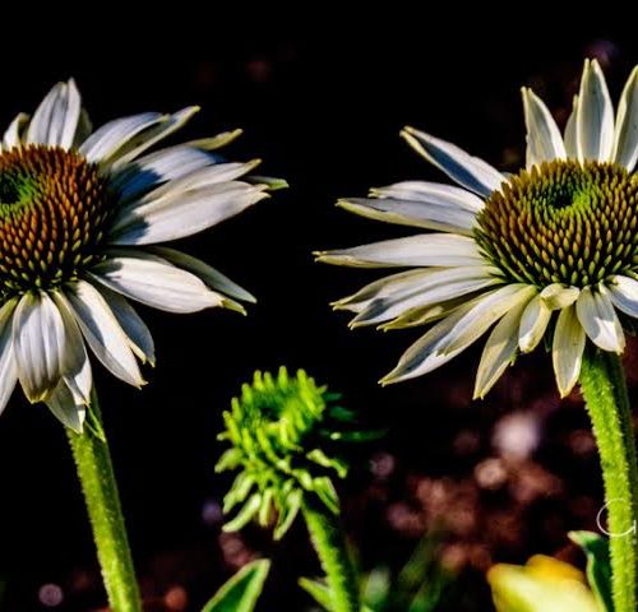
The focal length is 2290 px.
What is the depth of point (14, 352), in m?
0.458
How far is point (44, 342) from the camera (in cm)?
45.6
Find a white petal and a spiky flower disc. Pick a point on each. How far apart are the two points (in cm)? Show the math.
White petal: at (408, 253), depth ≈ 46.8 cm
Spiky flower disc: at (282, 448), depth ≈ 45.6 cm
Offset across the image ≈ 4.7 cm
Depth offset = 46.8 − 45.6 = 1.2 cm
Distance = √(offset across the image² + depth offset²) = √(4.7² + 1.2²) = 4.9 cm
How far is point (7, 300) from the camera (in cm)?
47.9
